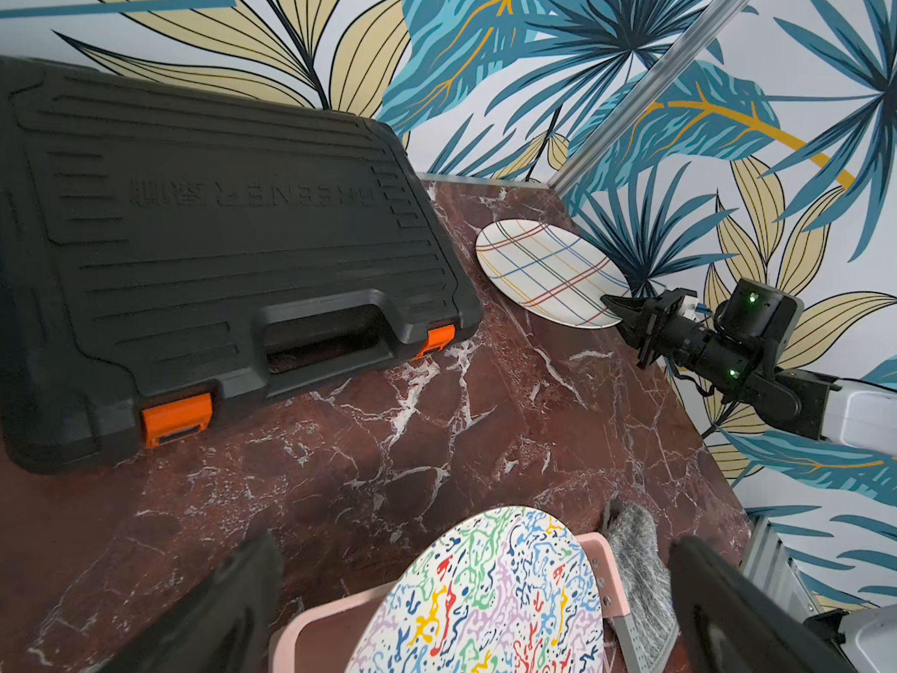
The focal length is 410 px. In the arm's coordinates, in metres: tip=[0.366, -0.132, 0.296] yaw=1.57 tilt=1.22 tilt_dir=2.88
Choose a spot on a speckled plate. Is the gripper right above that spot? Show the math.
Speckled plate: at (490, 614)
Spot straight below the gripper: (236, 627)
Offset right in the image ≈ 0.161 m
Offset up in the image ≈ 0.010 m
Image right, in the arm's axes = (cos(yaw), sin(yaw)) = (cos(1.57), sin(1.57)) = (0.001, 1.000)
Image up, in the arm's axes = (-sin(yaw), cos(yaw)) = (-1.000, 0.001)
Move = offset right * image right + offset up * image up = 0.161 * (0.001, 1.000) + 0.010 * (-1.000, 0.001) = (-0.010, 0.161) m
Target = tip + move = (0.366, -0.132) + (-0.010, 0.161) = (0.356, 0.029) m
Distance to move = sqrt((-0.010)^2 + 0.161^2) = 0.161 m
Lined up (within 0.02 m)? 0.161 >= 0.02, so no
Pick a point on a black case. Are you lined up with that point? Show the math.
Black case: at (210, 242)
Spot straight below the gripper: (236, 627)
Offset right in the image ≈ -0.104 m
Offset up in the image ≈ 0.216 m
Image right, in the arm's axes = (cos(yaw), sin(yaw)) = (cos(1.57), sin(1.57)) = (0.001, 1.000)
Image up, in the arm's axes = (-sin(yaw), cos(yaw)) = (-1.000, 0.001)
Move = offset right * image right + offset up * image up = -0.104 * (0.001, 1.000) + 0.216 * (-1.000, 0.001) = (-0.216, -0.104) m
Target = tip + move = (0.366, -0.132) + (-0.216, -0.104) = (0.150, -0.236) m
Distance to move = sqrt((-0.216)^2 + (-0.104)^2) = 0.240 m
Lined up (within 0.02 m)? 0.240 >= 0.02, so no
